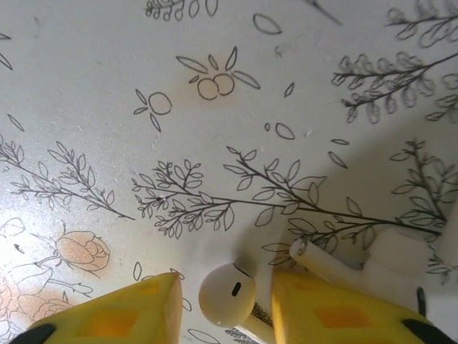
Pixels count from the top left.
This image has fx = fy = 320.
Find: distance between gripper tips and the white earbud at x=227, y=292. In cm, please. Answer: 0.7 cm.
